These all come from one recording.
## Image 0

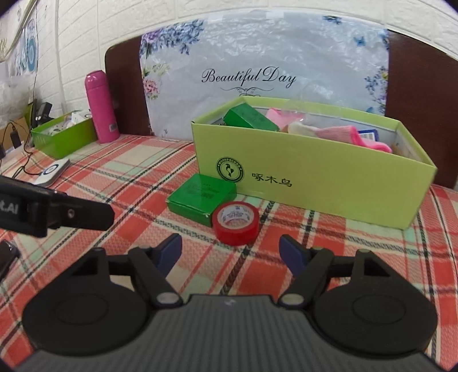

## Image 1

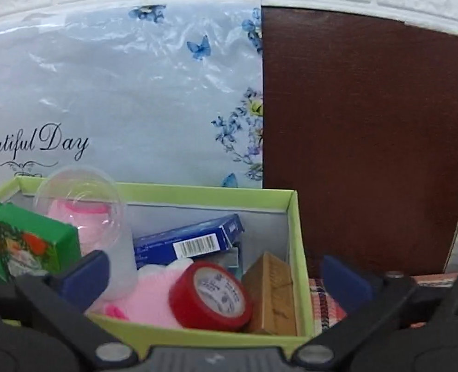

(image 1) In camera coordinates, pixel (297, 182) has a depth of 11 inches.
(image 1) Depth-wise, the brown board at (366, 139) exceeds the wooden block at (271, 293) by 3 inches.
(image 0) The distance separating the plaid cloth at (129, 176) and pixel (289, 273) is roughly 11 inches.
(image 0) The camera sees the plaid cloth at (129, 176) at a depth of 12 inches.
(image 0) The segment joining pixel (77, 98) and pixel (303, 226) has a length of 32 inches.
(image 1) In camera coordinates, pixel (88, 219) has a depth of 12 inches.
